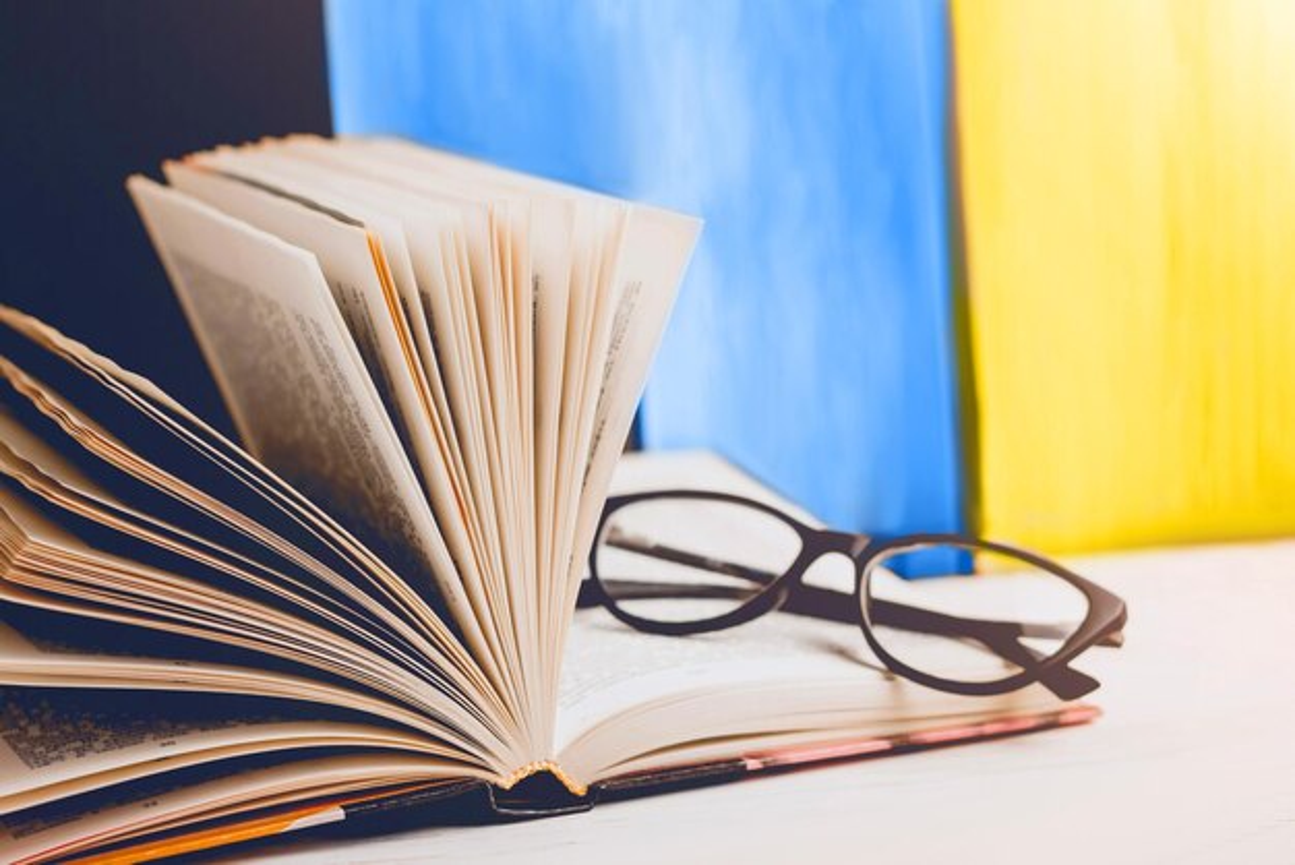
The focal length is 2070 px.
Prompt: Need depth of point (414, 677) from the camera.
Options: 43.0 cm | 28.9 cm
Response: 43.0 cm

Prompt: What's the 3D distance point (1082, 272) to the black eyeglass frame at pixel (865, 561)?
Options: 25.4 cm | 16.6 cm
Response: 16.6 cm

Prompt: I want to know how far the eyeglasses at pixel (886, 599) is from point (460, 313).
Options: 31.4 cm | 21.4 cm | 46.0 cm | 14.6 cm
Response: 14.6 cm

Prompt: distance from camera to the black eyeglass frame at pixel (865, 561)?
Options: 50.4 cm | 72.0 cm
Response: 50.4 cm

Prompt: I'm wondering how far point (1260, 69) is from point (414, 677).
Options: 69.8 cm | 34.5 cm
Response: 34.5 cm

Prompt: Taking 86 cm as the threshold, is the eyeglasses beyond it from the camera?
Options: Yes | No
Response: No

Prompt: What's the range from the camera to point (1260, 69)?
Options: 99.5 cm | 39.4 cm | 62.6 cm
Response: 62.6 cm

